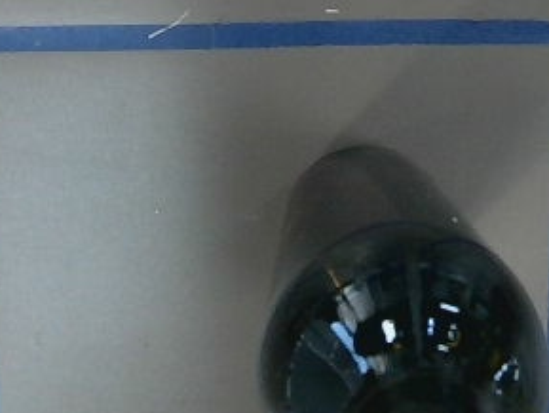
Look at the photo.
From the camera's viewpoint, the farther of the point at <88, 18> and the point at <276, 372> is the point at <88, 18>.
The z-distance from the camera to the point at <447, 35> is 34.4 centimetres.
Taking depth into account, the point at <447, 35> and the point at <88, 18> are 14.1 centimetres apart.
